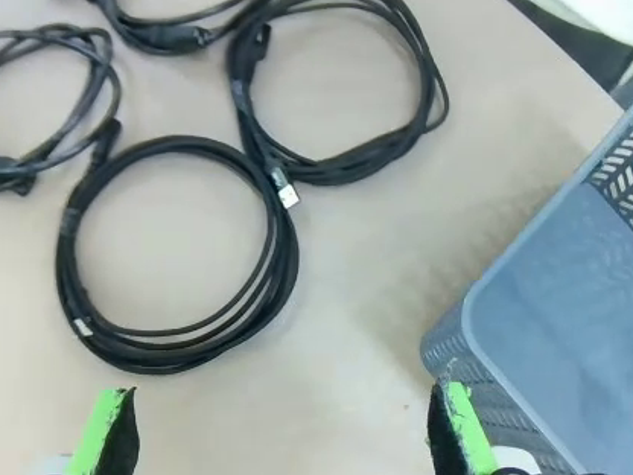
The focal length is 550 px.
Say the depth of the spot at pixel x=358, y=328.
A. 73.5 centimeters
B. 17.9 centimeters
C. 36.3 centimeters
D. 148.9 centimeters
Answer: C. 36.3 centimeters
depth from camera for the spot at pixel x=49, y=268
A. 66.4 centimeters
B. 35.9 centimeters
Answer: B. 35.9 centimeters
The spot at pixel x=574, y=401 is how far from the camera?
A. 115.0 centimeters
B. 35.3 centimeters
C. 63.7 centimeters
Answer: B. 35.3 centimeters
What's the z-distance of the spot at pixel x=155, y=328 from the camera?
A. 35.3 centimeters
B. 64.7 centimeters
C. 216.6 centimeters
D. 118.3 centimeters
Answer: A. 35.3 centimeters
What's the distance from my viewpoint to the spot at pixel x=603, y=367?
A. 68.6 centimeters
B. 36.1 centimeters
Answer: B. 36.1 centimeters
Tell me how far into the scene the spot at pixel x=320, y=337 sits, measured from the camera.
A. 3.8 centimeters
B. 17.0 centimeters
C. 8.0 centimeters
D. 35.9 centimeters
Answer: D. 35.9 centimeters
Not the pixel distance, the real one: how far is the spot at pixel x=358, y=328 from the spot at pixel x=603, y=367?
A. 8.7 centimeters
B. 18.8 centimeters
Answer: B. 18.8 centimeters
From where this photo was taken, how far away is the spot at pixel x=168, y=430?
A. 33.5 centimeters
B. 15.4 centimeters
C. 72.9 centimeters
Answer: A. 33.5 centimeters
